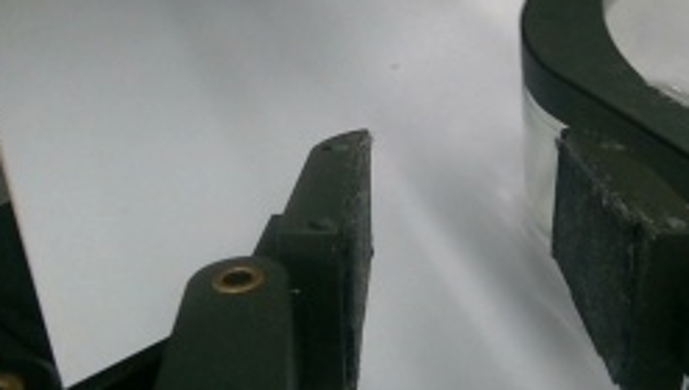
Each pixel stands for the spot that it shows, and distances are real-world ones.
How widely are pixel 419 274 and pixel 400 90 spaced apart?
70 millimetres

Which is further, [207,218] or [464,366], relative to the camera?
[207,218]

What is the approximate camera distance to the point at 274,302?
0.07m

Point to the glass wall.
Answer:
[553, 171]

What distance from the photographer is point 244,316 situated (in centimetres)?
6.8

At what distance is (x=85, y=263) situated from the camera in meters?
0.22

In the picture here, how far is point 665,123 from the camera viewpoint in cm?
9.5

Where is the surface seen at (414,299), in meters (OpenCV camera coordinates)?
(0.021, 0.031, 0.181)

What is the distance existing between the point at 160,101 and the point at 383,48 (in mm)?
91

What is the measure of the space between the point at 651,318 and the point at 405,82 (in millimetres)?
160

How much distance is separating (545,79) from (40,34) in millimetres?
253

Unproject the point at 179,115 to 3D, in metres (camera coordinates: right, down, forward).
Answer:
(-0.062, -0.031, 0.242)

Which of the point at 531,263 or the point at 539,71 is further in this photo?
the point at 531,263

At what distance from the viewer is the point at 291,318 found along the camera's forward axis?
0.07 meters

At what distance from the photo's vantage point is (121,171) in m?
0.24

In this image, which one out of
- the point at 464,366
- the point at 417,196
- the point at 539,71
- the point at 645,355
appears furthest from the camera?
the point at 417,196

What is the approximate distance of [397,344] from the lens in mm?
177

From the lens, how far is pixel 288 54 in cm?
24.1
